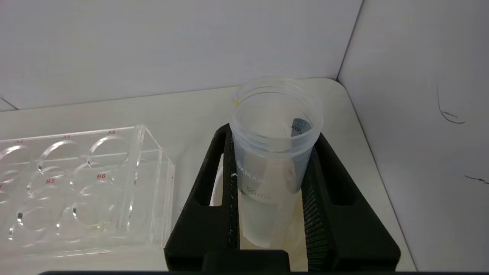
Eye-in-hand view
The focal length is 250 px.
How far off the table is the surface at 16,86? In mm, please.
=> 35 mm
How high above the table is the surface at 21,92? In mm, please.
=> 26 mm
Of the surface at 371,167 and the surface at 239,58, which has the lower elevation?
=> the surface at 371,167
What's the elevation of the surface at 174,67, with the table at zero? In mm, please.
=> 37 mm
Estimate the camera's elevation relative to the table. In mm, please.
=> 224 mm
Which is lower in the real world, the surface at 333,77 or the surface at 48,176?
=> the surface at 333,77
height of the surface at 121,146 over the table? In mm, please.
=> 70 mm
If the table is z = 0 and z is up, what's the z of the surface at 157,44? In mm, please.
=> 68 mm
